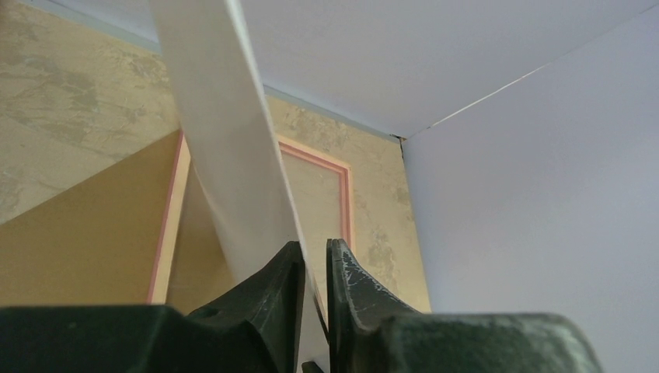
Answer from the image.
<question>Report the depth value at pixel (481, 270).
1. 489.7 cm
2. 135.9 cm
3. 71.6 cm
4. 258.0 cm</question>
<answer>3. 71.6 cm</answer>
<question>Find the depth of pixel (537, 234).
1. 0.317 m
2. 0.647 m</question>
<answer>2. 0.647 m</answer>
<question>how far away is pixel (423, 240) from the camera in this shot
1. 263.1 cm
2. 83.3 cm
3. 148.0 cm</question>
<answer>2. 83.3 cm</answer>
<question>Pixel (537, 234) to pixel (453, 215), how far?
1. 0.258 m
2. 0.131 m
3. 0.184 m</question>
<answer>3. 0.184 m</answer>
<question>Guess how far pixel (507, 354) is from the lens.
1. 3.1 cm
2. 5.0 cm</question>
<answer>1. 3.1 cm</answer>
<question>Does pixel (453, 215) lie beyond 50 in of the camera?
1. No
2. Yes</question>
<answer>1. No</answer>
